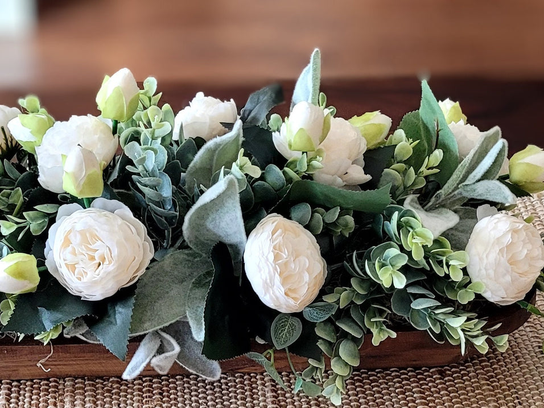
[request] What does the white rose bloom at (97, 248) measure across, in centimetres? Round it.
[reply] 8 cm
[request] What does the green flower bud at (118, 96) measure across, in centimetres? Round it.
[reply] 3 cm
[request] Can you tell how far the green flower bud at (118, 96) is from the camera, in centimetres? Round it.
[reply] 88 cm
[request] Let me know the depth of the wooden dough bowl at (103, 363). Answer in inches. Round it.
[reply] 37 in
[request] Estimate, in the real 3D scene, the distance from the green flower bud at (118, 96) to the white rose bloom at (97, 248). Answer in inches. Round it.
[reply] 5 in
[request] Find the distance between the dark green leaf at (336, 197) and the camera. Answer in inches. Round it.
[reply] 34 in
